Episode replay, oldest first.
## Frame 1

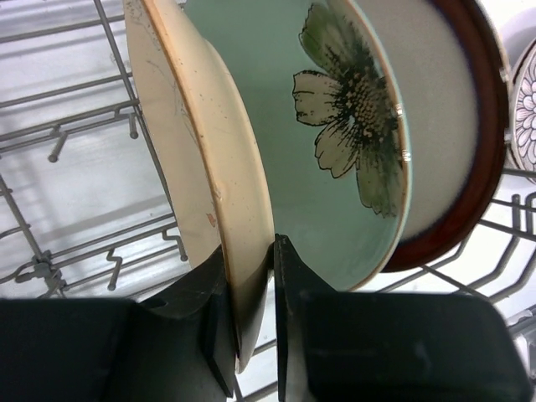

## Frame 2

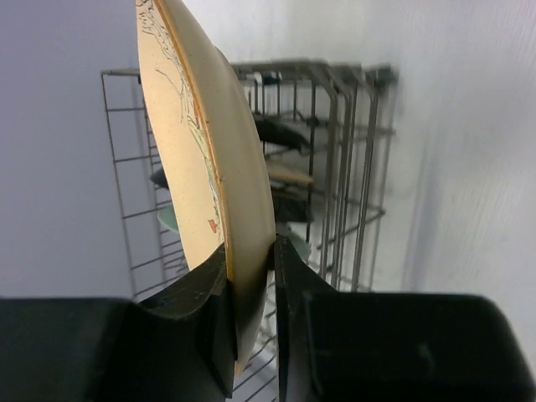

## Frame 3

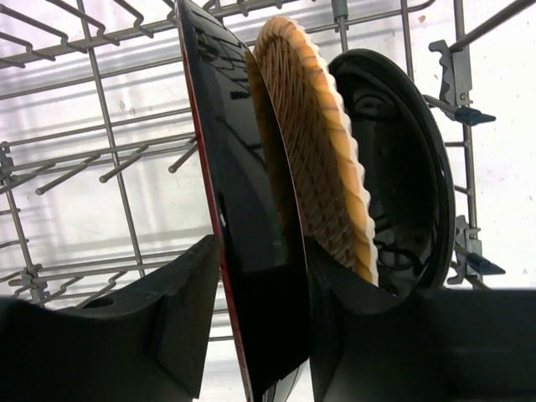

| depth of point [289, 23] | 4.8 inches |
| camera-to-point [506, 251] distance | 10.8 inches |
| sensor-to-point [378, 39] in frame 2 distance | 13.7 inches |
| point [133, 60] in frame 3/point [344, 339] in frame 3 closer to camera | point [344, 339] in frame 3 |
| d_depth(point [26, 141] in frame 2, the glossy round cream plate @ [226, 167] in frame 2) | 15.1 inches |
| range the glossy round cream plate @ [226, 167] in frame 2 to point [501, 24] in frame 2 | 11.7 inches |
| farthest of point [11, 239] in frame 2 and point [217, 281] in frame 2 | point [11, 239] in frame 2 |
